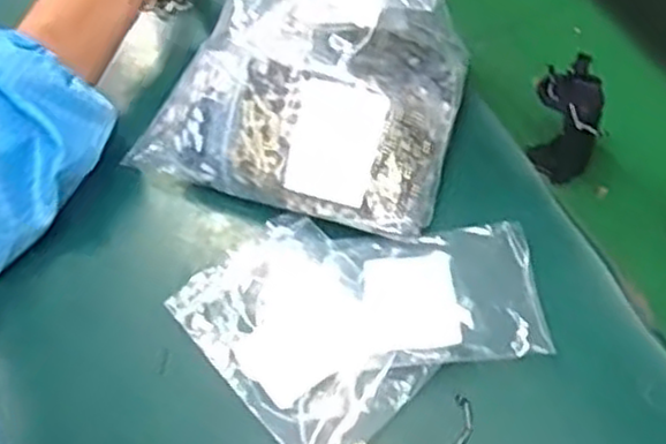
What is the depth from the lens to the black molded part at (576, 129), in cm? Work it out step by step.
Edges: (581, 52), (561, 185)
Actual size across the line of sight ~ 8.5 cm
Apparent size = sqrt((581 - 561)**2 + (185 - 52)**2) = 134 px
Focal length ~ 810 px
Distance = focal length * actual size / apparent size = 810 * 8.5 / 134 = 51.4 cm
